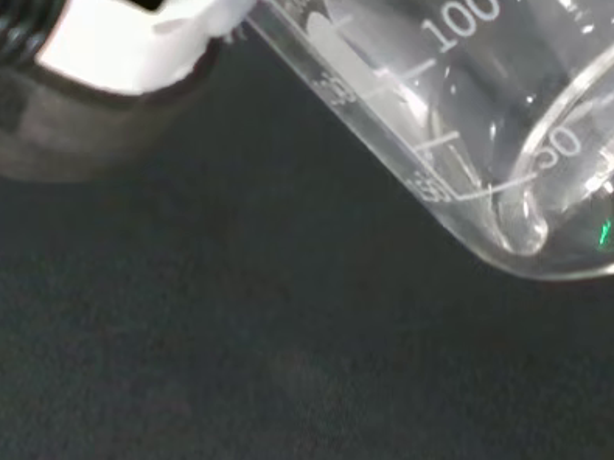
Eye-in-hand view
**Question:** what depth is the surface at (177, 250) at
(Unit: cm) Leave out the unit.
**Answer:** 24.8

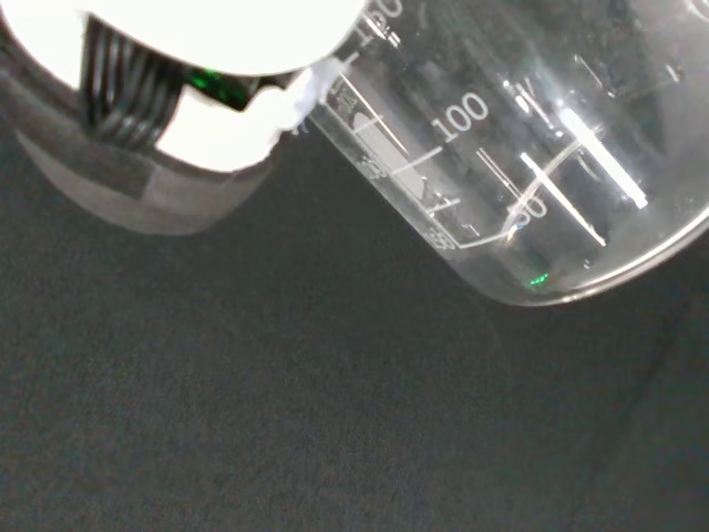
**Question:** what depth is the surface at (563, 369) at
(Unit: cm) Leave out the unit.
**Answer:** 30.8

